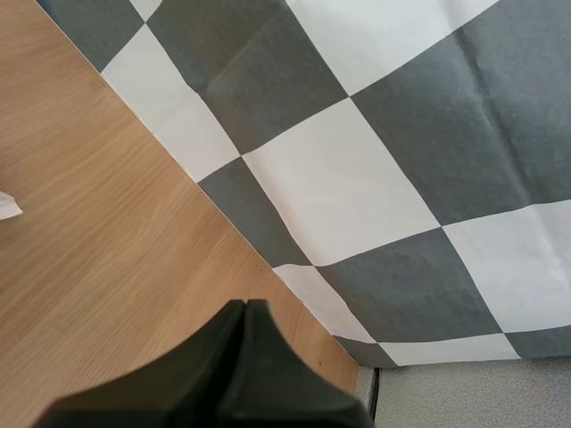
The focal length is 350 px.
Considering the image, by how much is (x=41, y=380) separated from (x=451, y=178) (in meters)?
0.360

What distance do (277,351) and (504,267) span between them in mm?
332

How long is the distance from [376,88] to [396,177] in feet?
0.277

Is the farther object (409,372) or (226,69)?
(409,372)

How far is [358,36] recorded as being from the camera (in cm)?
23.4

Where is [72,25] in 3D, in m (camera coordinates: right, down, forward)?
(-0.218, -0.195, 0.347)

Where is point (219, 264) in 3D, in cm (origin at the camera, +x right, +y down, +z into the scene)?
(-8.3, 5.7, 41.7)

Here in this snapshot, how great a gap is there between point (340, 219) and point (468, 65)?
181mm

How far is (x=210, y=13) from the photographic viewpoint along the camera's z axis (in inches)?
10.86

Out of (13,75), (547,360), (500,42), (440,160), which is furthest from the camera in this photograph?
(547,360)

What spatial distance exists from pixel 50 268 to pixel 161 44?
228 mm

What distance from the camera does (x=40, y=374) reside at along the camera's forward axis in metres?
0.259

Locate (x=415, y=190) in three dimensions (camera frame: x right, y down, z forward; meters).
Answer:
(0.114, -0.024, 0.307)

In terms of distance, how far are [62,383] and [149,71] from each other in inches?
11.65

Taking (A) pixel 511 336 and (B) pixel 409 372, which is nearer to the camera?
(A) pixel 511 336

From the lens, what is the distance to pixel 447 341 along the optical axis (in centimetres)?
42.1

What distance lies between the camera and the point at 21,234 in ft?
0.903

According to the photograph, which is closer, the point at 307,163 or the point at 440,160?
the point at 440,160

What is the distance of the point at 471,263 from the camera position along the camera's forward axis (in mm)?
342

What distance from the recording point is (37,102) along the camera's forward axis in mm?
313

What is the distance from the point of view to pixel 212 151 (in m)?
0.389

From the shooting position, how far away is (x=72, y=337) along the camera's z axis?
0.282 metres

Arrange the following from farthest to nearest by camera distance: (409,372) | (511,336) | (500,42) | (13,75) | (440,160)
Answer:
(409,372), (511,336), (13,75), (440,160), (500,42)
